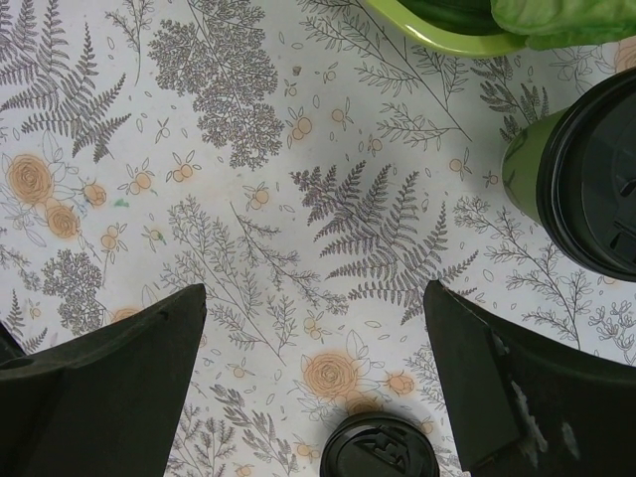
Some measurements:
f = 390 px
### hand lined up w/ the takeout coffee at [584, 189] to within 5 centimeters?
Nope.

